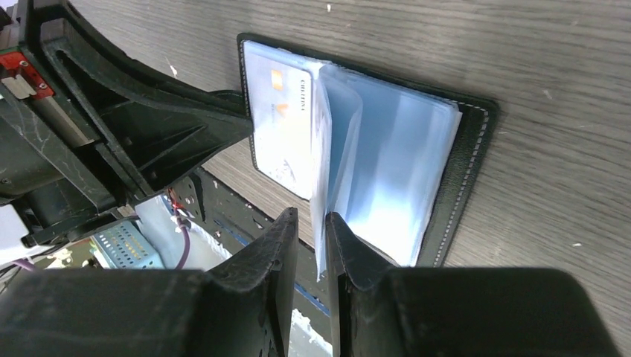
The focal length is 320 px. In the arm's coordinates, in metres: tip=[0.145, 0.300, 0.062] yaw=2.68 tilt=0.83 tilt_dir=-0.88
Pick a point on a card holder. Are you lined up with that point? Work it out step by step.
Card holder: at (402, 174)
Going straight down, the gripper lands at: (363, 183)
Error right in the picture ≈ 0.021 m
Error up in the picture ≈ 0.015 m
Picture right, in the arm's axes = (cos(yaw), sin(yaw)) = (cos(2.68), sin(2.68)) = (-0.895, 0.445)
Picture up, in the arm's axes = (-sin(yaw), cos(yaw)) = (-0.445, -0.895)
Move = error right × picture right + error up × picture up = 0.021 × (-0.895, 0.445) + 0.015 × (-0.445, -0.895) = (-0.025, -0.004) m
Goal = tip + move = (0.145, 0.300) + (-0.025, -0.004) = (0.120, 0.296) m
Distance to move = √((-0.025)² + (-0.004)²) = 0.025 m
Lined up (within 0.02 m)? 0.025 ≥ 0.02, so no
